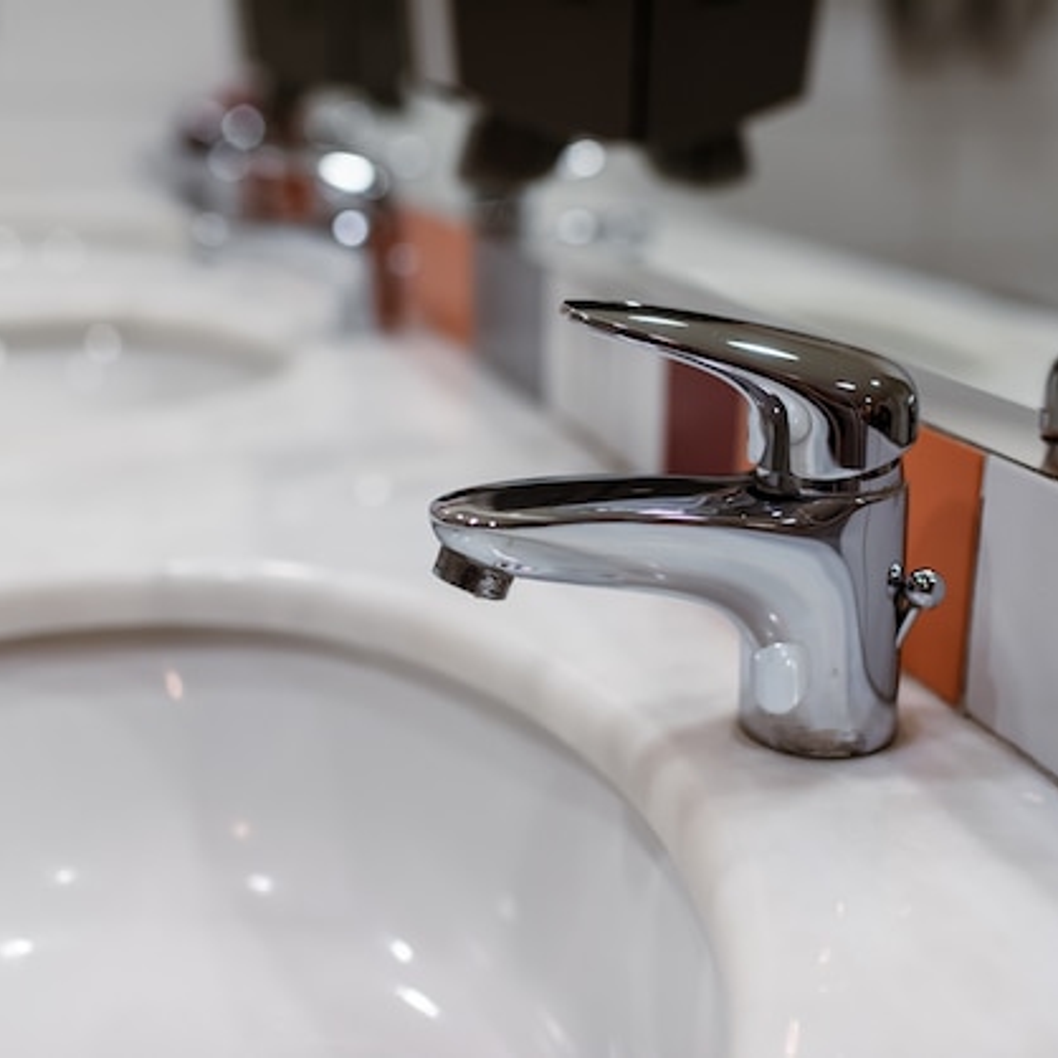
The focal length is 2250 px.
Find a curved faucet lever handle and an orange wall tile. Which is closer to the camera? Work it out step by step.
Curved faucet lever handle: at (783, 391), depth ≈ 65.8 cm
Orange wall tile: at (942, 553), depth ≈ 74.3 cm
Compare the depths: 65.8 < 74.3
Closer: curved faucet lever handle
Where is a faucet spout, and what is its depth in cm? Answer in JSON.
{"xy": [745, 530], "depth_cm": 67.0}
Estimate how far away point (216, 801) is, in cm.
85.6
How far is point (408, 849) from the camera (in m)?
0.83
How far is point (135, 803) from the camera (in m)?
0.85
